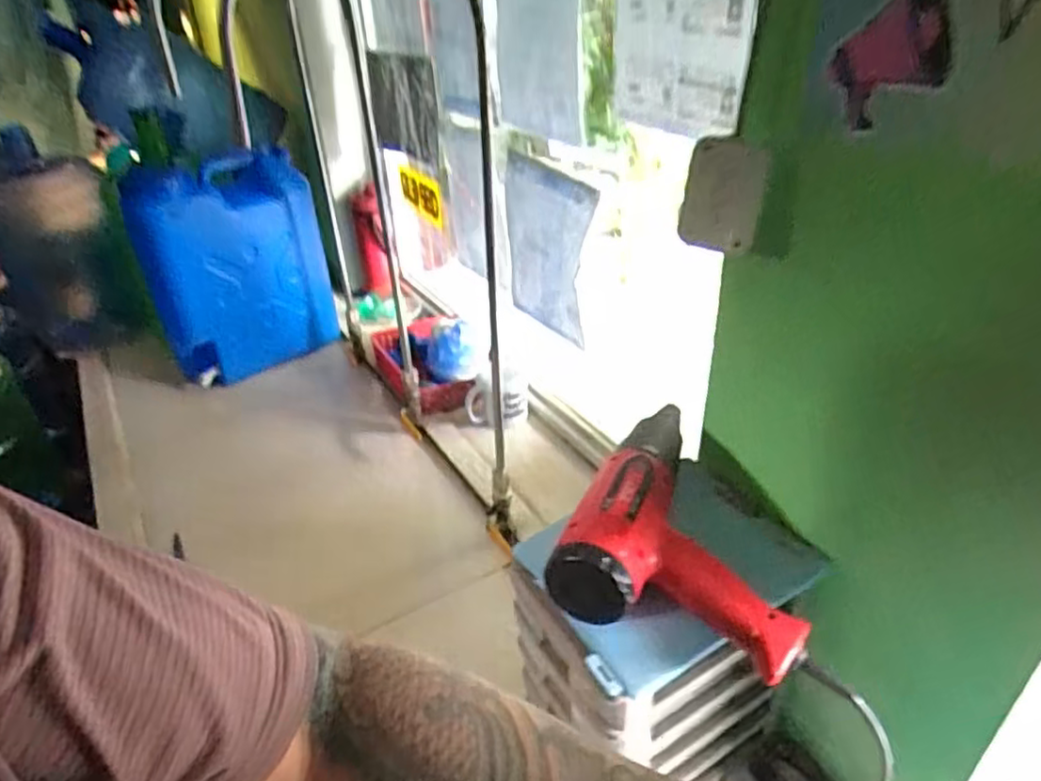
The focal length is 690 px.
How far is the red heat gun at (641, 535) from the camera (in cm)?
58.2
